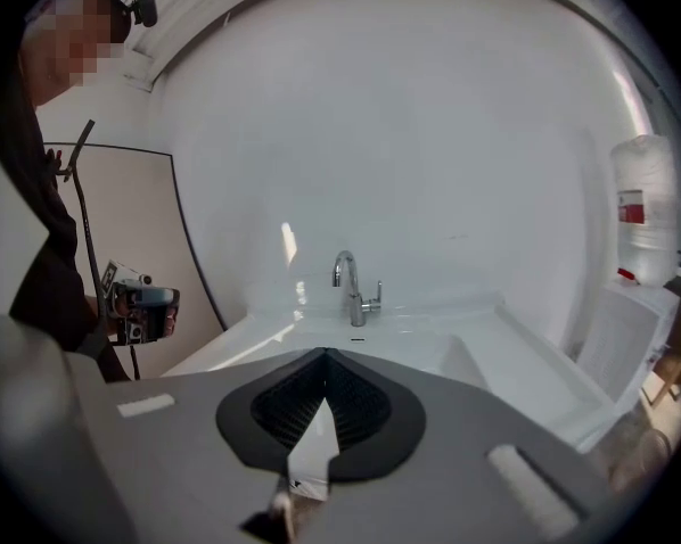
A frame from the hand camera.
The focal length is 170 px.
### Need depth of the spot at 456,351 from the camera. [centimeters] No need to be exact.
~39 cm

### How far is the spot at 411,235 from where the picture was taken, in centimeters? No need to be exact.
~53 cm

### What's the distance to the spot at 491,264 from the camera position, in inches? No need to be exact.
~19 in

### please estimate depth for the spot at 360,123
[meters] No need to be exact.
~0.46 m

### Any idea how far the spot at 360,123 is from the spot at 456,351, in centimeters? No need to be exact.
~74 cm

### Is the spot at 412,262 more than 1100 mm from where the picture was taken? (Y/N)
N

